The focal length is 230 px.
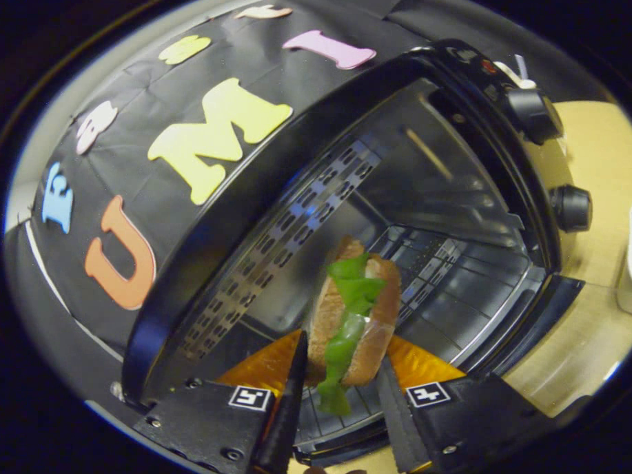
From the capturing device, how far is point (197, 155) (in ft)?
1.498

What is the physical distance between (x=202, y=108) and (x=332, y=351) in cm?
65.8

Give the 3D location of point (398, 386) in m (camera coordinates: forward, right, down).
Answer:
(0.070, 0.035, 0.074)

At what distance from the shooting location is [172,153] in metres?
0.446

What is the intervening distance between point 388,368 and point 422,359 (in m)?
0.020

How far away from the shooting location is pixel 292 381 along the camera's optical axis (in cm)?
8.4

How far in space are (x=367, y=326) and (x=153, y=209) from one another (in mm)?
585

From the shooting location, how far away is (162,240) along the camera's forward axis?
0.462 m

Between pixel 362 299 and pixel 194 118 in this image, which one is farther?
pixel 194 118

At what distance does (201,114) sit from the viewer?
17.42 inches

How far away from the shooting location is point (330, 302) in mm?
110

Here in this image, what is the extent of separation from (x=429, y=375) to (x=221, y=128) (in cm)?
61.2

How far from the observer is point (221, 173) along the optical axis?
0.466m

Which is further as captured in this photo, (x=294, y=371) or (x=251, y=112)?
(x=251, y=112)

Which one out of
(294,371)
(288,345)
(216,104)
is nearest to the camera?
(294,371)

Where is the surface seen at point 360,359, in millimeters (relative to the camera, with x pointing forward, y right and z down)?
(94, 22, 71)

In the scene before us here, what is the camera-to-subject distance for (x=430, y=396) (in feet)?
0.178
